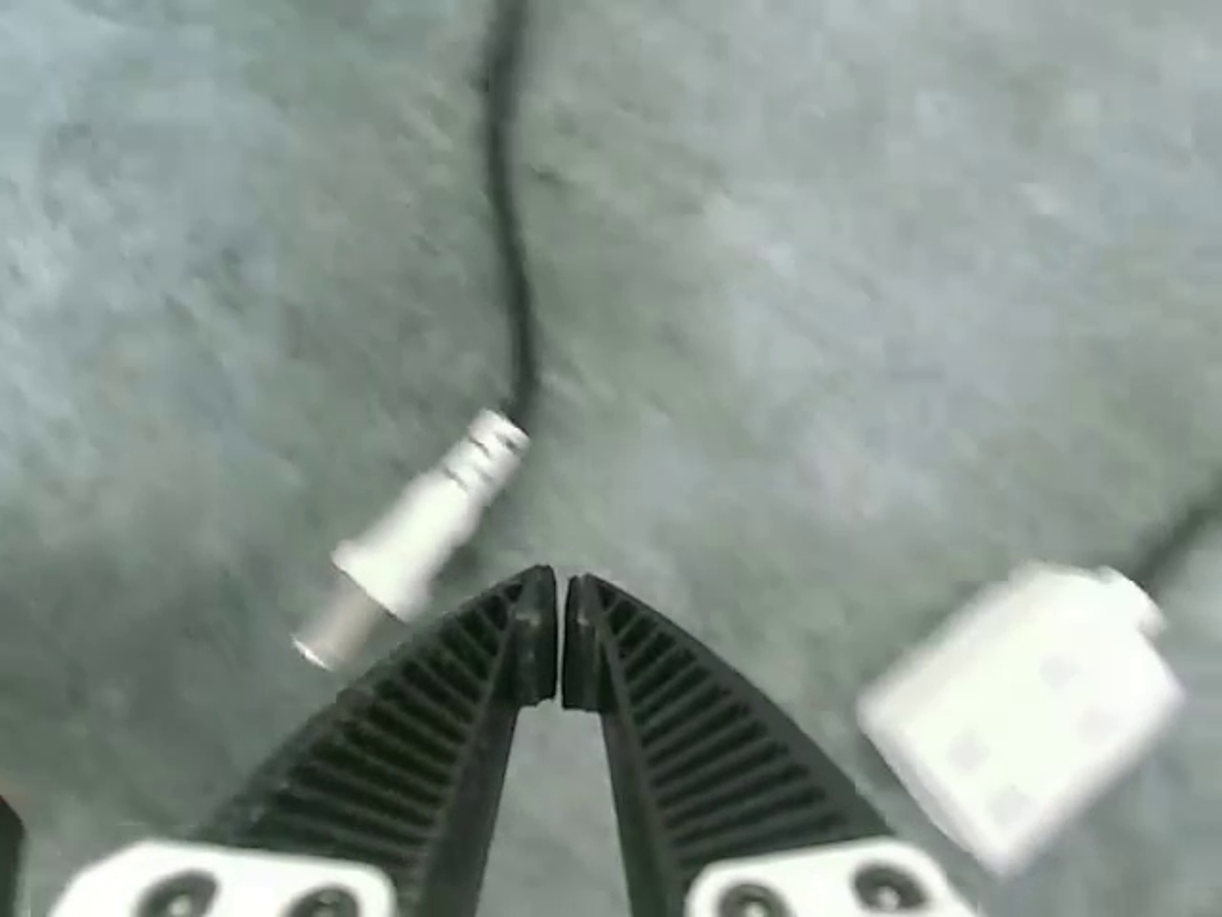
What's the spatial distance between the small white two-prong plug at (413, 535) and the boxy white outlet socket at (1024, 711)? ~118 millimetres
